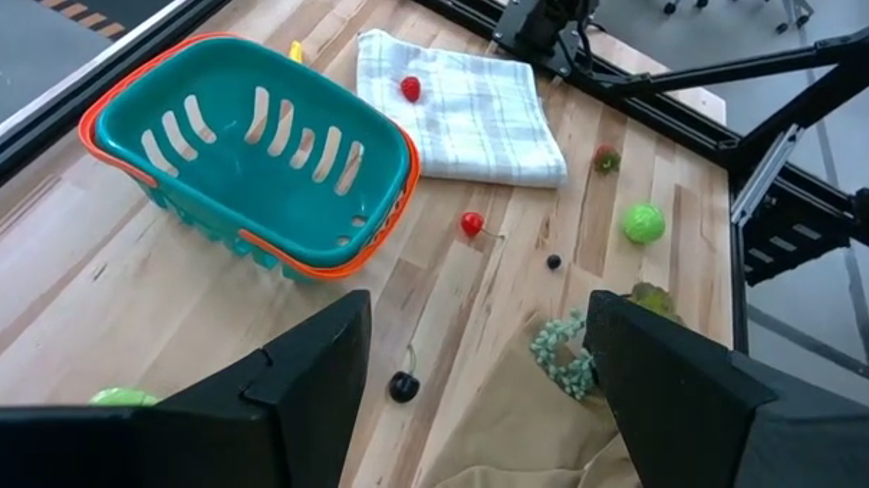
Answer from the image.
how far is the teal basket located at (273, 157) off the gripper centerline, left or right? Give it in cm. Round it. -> 19 centimeters to the left to line up with the teal basket located at (273, 157).
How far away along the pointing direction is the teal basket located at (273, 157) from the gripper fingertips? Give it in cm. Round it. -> Approx. 37 centimeters.
